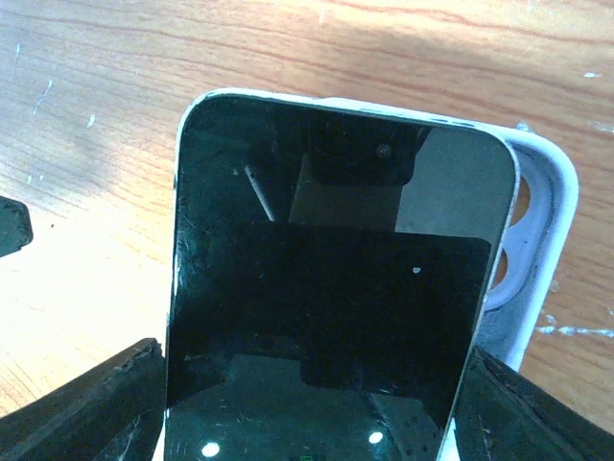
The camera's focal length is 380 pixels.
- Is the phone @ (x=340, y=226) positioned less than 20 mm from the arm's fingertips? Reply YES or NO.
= NO
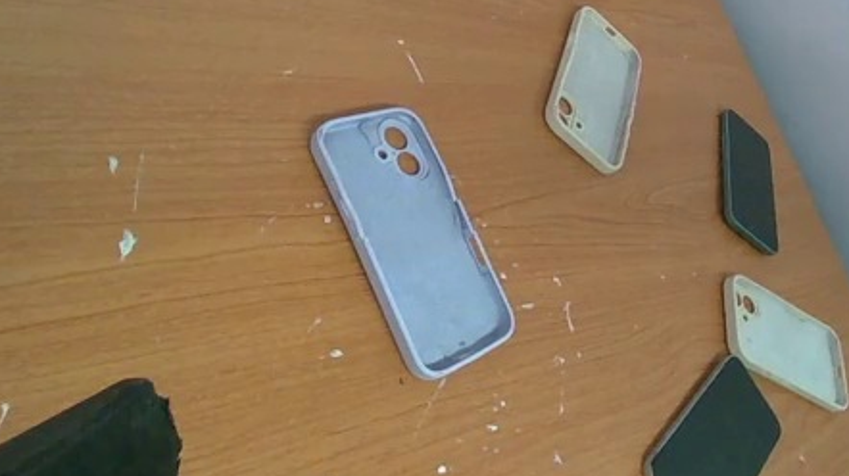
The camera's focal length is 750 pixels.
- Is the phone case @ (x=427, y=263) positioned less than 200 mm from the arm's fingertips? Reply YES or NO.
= NO
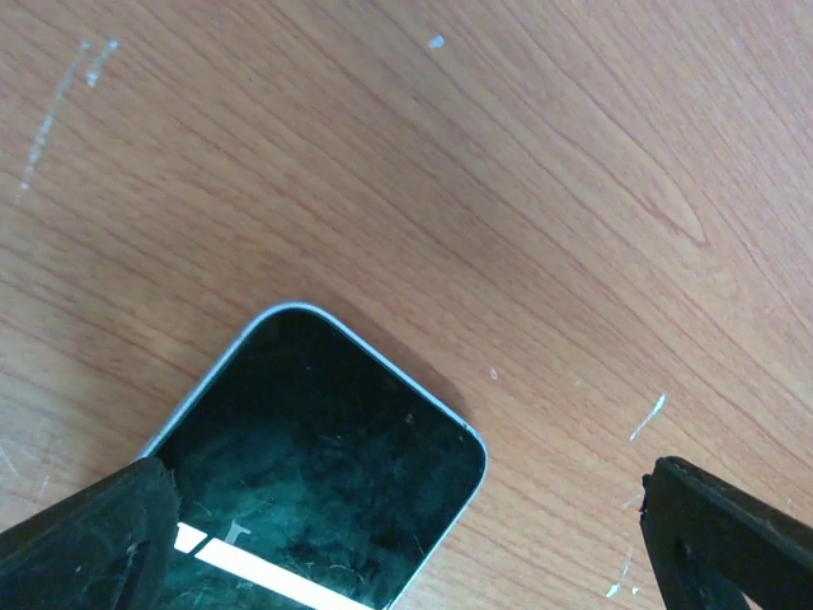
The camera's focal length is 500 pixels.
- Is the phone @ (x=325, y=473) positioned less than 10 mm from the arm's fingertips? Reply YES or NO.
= NO
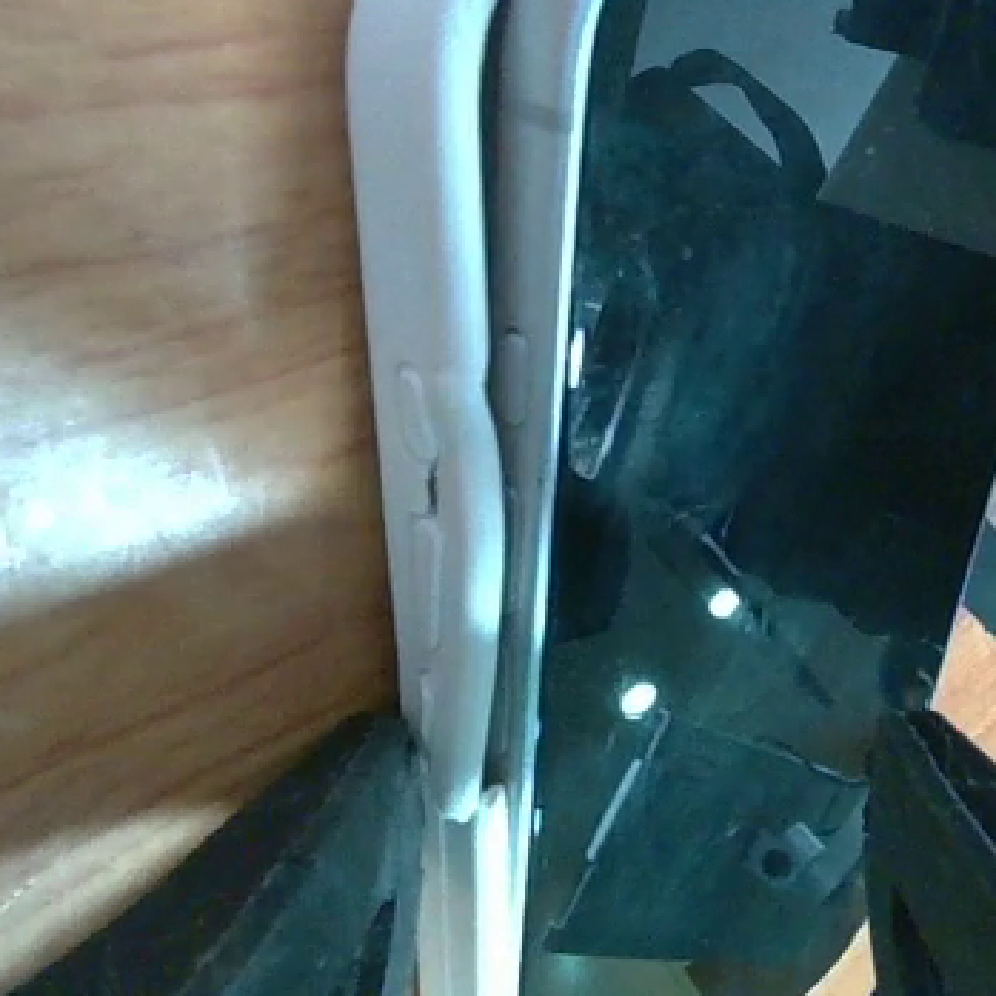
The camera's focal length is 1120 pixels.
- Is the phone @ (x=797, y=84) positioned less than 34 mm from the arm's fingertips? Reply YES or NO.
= NO
